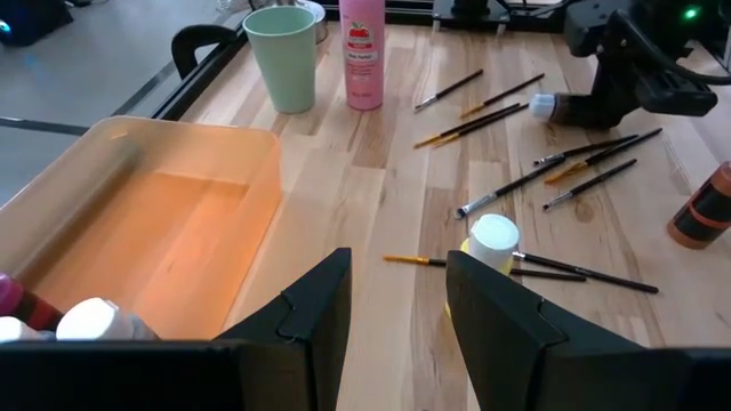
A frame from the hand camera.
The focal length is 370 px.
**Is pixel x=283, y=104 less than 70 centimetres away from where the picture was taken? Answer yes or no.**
Yes

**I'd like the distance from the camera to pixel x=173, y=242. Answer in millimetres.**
About 341 millimetres

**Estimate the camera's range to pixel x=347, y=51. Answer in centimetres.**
About 42.6 centimetres

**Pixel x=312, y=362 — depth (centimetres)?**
About 6.1 centimetres

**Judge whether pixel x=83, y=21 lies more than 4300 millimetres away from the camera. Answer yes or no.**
No

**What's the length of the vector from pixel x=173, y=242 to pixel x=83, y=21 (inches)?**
About 137.8 inches

